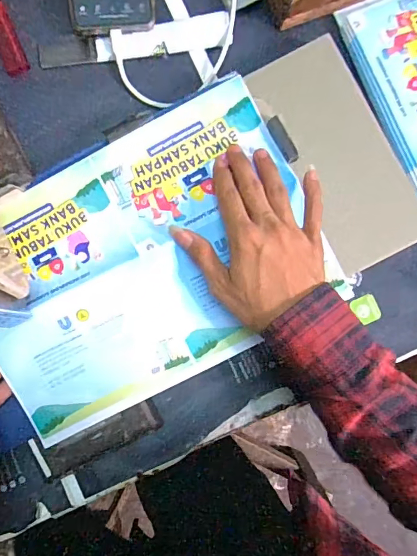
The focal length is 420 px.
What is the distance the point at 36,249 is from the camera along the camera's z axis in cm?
37.3

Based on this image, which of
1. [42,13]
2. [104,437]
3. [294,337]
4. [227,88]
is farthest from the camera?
[42,13]

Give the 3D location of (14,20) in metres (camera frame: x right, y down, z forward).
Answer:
(-0.192, -0.249, 0.433)

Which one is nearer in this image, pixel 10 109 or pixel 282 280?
pixel 282 280

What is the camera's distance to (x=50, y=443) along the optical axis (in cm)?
35.4

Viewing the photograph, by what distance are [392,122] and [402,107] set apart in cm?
1.8

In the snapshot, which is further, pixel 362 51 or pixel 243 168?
pixel 362 51

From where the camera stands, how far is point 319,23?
447mm

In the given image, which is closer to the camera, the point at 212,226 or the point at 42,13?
the point at 212,226

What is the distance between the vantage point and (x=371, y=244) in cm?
41.2

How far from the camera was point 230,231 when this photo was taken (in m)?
0.349

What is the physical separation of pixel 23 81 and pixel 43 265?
7.34 inches

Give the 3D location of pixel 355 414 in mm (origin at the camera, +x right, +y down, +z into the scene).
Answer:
(106, 101, 309)

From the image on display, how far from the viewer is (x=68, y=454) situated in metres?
0.358

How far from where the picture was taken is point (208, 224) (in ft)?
1.241

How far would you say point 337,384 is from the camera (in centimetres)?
30.7

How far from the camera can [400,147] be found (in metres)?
0.414

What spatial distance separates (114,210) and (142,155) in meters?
0.055

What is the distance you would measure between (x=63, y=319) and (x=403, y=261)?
31.5cm

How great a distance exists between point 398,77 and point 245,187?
0.191 metres

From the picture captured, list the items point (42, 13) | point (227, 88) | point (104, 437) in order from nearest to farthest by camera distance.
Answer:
point (104, 437)
point (227, 88)
point (42, 13)

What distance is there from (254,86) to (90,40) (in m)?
0.166

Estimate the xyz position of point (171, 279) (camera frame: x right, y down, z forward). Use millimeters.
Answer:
(-34, 3, 370)
